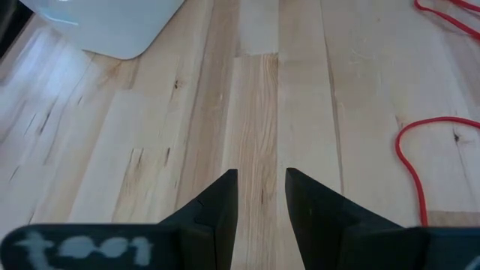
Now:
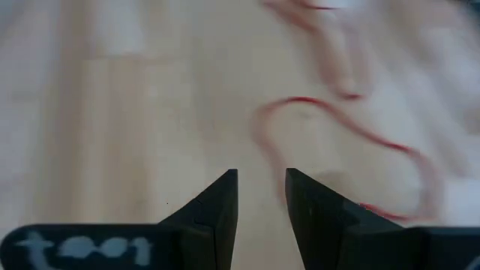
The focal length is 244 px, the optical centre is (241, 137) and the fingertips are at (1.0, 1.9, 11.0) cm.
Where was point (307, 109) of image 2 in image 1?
[462, 132]
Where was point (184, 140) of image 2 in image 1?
[315, 143]
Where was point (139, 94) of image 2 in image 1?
[274, 93]
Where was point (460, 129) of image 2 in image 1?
out of view
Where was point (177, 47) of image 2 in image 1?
[315, 50]
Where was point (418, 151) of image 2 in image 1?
out of view
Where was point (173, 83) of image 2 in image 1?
[309, 85]
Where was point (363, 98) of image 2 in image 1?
out of view
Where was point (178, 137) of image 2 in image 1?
[310, 139]
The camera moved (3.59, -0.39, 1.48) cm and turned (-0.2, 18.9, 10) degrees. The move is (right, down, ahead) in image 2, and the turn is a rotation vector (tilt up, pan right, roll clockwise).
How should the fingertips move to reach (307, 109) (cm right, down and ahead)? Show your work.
In image 1: (462, 132)
Lens distortion: small
With the camera's turn undone = (462, 132) rotated by (0.2, -18.9, -10) degrees = (343, 107)
Disparity in x = 343 - 307 = 36 px
Pixels from centre = 343 - 241 = 102 px
Depth = (focal length × move right - pixels from centre × move ahead) / disparity = (244 × 3.59 - 102 × 1.48) / 36 = (875.96 - 150.96) / 36 = 725 / 36 = 20.1 cm
Right of the camera = (x - centre x) × depth / focal length = (307 - 241) × 20.1 / 244 = 5.4 cm
Down from the camera = (y - centre y) × depth / focal length = (109 - 137) × 20.1 / 244 = -2.3 cm
Offset = (right, down, depth) - fingertips = (5.4, -2.3, 20.1) - (1.0, 1.9, 11.0) = (4.4, -4.2, 9.1) cm
Between the fingers? no
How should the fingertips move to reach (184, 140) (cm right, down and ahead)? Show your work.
In image 1: (315, 143)
Lens distortion: small
With the camera's turn undone = (315, 143) rotated by (0.2, -18.9, -10) degrees = (233, 136)
Disparity in x = 233 - 184 = 49 px
Pixels from centre = 233 - 241 = -8 px
Depth = (focal length × move right - pixels from centre × move ahead) / disparity = (244 × 3.59 - (-8) × 1.48) / 49 = (875.96 - (-11.84)) / 49 = 887.8 / 49 = 18.1 cm
Right of the camera = (x - centre x) × depth / focal length = (184 - 241) × 18.1 / 244 = -4.2 cm
Down from the camera = (y - centre y) × depth / focal length = (140 - 137) × 18.1 / 244 = 0.2 cm
Offset = (right, down, depth) - fingertips = (-4.2, 0.2, 18.1) - (1.0, 1.9, 11.0) = (-5.2, -1.7, 7.1) cm
Between the fingers? no
